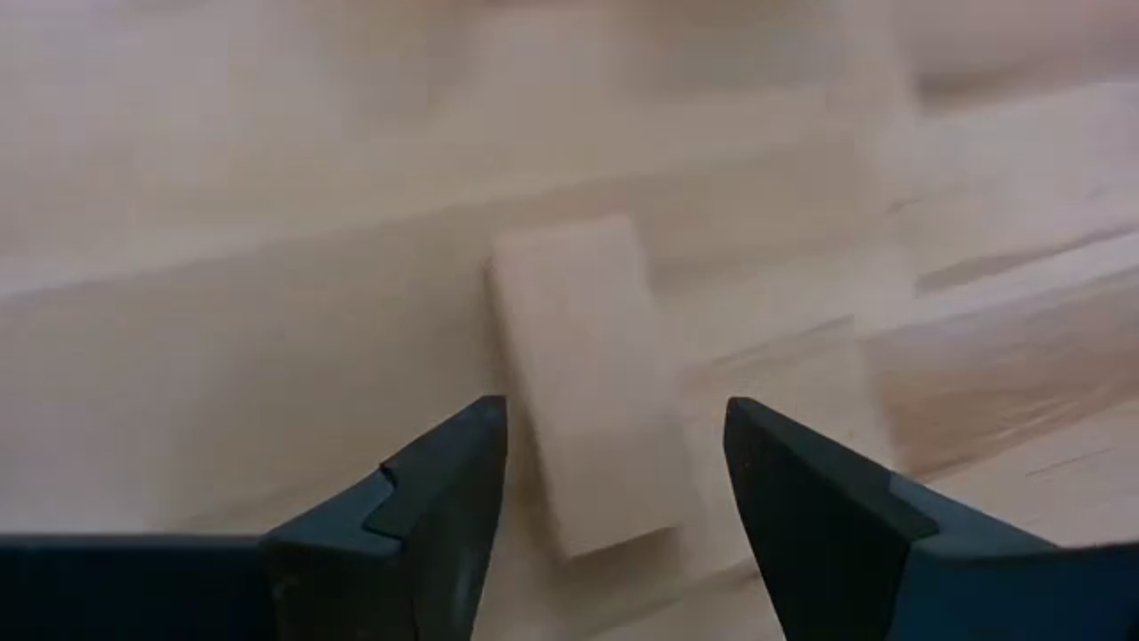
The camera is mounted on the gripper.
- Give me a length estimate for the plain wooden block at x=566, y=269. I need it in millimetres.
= 67
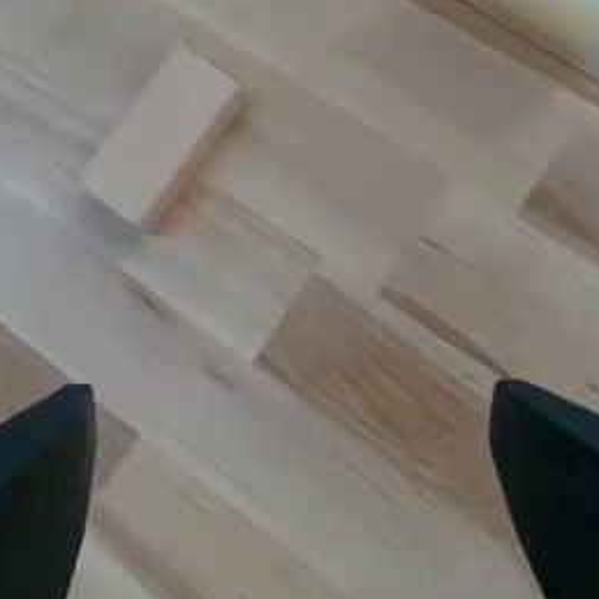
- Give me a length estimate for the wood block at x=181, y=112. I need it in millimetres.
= 60
